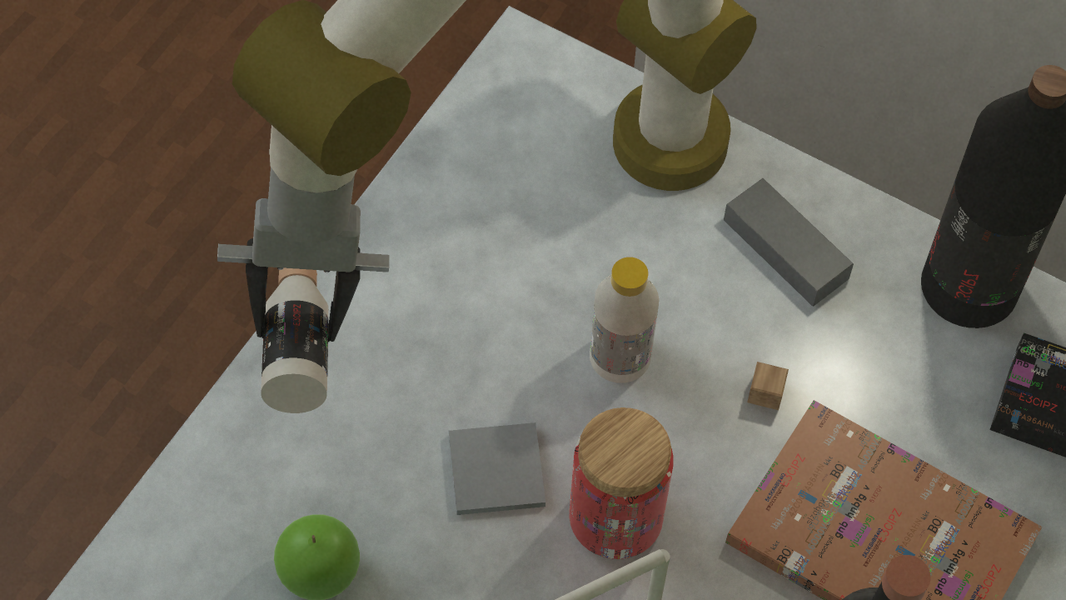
> Give me the range from the camera to the bottle located at (1000, 205).
Approximately 166 cm
> Which one is less deep in the scene, the cube located at (768, 386) or the spot at (258, 104)?
The spot at (258, 104)
> How far away from the viewer does the jar located at (620, 482) sit?
Approximately 159 cm
> the depth at the block located at (788, 242)?
Approximately 183 cm
